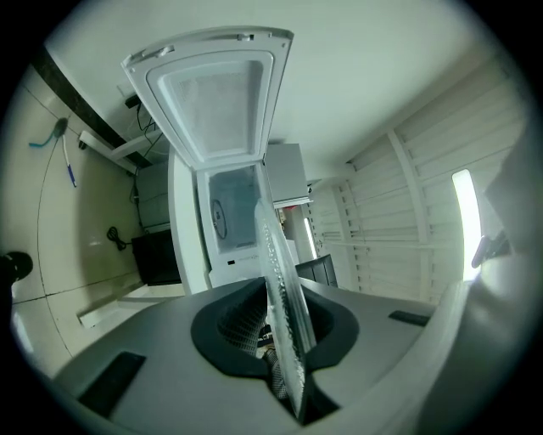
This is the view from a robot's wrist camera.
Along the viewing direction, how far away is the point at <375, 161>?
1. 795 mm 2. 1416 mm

2

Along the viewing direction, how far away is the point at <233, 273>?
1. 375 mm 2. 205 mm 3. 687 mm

1

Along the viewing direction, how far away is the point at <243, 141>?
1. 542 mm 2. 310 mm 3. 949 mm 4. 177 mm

2

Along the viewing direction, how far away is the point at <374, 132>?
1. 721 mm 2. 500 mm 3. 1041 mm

3

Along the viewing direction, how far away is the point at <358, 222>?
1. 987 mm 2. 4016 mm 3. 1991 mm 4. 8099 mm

3

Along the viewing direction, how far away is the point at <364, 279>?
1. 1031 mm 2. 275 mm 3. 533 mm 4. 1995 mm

4

